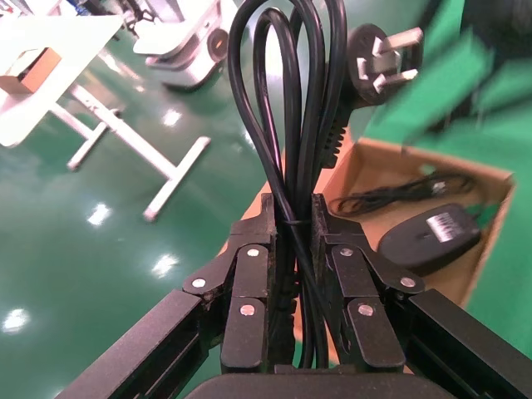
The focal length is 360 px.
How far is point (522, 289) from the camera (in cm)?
34.4
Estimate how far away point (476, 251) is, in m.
0.366
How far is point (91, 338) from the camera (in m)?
1.525
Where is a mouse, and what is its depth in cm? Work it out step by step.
Pixel: (430, 236)
Edges: (416, 216), (442, 264)
Apparent span = √((442 − 416)² + (264 − 216)²) = 55 px
Real span ≈ 5.2 cm
Depth = focal length × real span ÷ apparent span = 360 × 5.2 ÷ 55 = 34.0 cm
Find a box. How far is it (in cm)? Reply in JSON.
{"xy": [491, 233], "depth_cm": 34.5}
